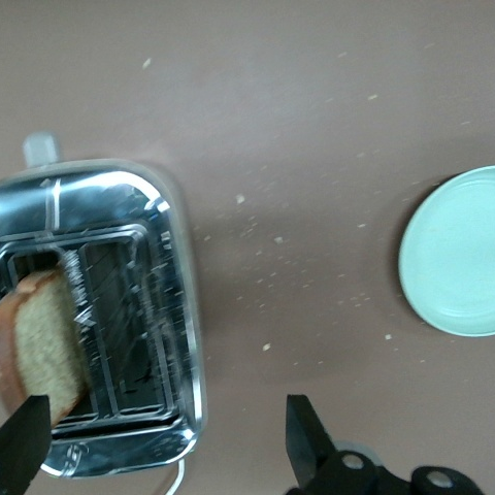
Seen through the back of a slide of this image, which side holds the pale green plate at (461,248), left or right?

Left

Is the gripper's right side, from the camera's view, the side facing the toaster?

No

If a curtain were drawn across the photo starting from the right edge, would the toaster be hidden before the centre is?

No

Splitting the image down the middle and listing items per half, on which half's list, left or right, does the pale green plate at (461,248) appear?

Right

